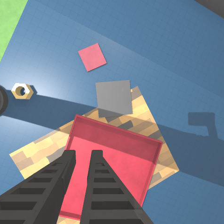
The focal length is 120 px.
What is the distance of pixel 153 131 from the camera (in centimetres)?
37.1

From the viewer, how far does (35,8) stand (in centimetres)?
30.3

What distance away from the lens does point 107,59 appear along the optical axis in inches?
13.36

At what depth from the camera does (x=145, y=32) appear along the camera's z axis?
35.4 cm

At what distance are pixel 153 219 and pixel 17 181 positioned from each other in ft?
1.389

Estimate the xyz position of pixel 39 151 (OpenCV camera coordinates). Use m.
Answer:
(-0.203, 0.107, 0.320)

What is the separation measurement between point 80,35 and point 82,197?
1.510 ft

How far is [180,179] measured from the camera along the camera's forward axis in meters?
0.393

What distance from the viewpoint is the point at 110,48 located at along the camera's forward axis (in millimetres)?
339

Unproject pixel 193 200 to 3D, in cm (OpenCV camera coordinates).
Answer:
(26.3, 28.7, 40.4)

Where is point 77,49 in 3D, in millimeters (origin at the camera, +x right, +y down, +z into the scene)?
(-99, -176, 325)

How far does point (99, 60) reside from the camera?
1.085 feet

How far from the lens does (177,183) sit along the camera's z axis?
1.286 ft

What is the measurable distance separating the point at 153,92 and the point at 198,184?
33.9 centimetres

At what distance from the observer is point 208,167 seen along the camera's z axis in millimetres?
407

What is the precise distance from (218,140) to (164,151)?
0.621 ft
